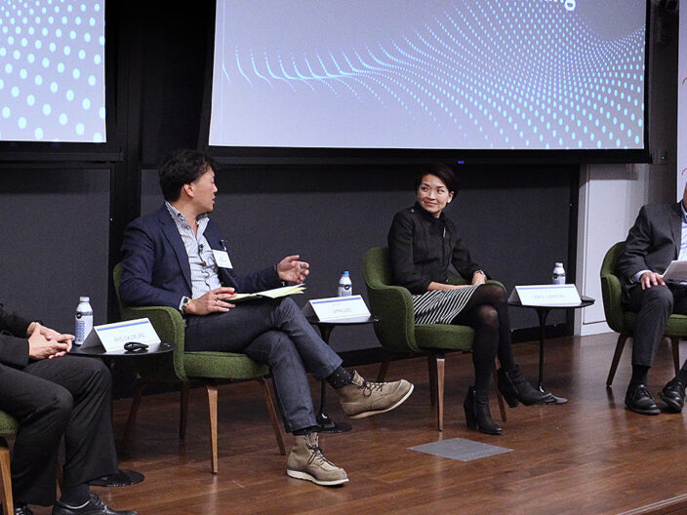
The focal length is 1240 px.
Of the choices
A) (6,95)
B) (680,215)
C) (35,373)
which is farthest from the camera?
(680,215)

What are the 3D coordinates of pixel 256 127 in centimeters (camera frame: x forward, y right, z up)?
(577, -41, 61)

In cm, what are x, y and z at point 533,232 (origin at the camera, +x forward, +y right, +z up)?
(781, 118, 16)

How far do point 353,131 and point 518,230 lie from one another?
184 centimetres

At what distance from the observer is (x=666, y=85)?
8.52 metres

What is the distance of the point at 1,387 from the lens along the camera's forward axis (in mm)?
3464

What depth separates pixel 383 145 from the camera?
21.1ft

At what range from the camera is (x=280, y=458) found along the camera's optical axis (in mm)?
4633

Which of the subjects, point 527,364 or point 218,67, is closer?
point 218,67

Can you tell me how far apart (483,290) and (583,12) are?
9.72 feet

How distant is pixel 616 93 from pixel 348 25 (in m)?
2.35

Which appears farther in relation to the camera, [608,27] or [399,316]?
[608,27]

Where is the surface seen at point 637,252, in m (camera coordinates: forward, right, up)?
(6.14, 1.44, 0.03)

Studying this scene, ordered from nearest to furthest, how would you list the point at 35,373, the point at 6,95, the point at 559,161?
the point at 35,373, the point at 6,95, the point at 559,161

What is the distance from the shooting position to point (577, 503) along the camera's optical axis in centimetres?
414

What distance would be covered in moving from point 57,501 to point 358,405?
132 cm

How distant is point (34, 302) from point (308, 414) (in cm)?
160

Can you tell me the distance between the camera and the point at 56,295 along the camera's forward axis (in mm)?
5383

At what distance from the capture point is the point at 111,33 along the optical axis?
5.39 meters

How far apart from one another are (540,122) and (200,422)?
123 inches

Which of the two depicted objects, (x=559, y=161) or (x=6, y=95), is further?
(x=559, y=161)

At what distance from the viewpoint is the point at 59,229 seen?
536 cm

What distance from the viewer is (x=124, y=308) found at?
4.51m
